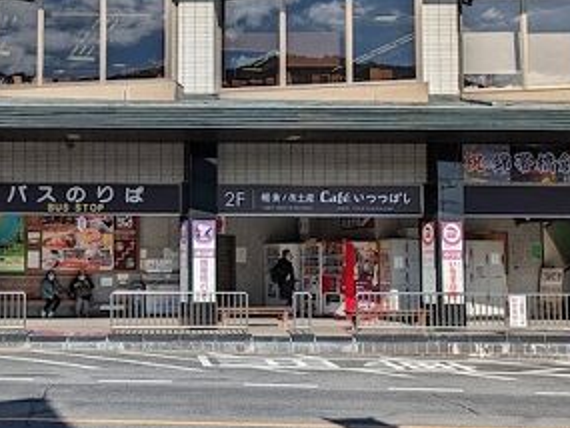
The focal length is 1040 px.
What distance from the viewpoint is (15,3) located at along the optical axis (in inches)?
937

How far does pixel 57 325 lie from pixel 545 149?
1178cm

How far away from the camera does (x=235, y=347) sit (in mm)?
20815

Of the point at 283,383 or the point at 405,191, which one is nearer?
the point at 283,383

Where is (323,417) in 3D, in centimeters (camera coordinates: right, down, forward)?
(42, 231, 1204)

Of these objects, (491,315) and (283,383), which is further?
(491,315)

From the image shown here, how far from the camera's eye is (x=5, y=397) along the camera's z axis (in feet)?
42.4

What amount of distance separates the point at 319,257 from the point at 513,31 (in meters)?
7.49

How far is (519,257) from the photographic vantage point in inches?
1107

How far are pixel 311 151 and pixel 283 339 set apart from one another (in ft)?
16.2

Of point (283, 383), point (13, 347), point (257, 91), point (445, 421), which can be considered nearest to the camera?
point (445, 421)

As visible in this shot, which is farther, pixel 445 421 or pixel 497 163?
pixel 497 163

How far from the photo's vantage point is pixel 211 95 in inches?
942

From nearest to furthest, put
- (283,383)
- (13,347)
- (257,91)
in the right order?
(283,383) → (13,347) → (257,91)

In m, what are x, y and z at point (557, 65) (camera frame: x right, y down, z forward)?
(6.40, -3.55, 25.20)

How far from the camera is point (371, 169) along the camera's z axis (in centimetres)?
2428

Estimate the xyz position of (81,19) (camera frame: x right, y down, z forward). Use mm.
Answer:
(-4743, -4544, 23685)

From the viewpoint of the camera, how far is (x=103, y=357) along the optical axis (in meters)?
18.9

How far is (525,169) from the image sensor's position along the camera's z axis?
2429cm

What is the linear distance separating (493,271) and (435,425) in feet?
52.5

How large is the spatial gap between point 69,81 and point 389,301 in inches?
348

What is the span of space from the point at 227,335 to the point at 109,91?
6.33 metres

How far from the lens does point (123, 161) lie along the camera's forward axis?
77.7ft
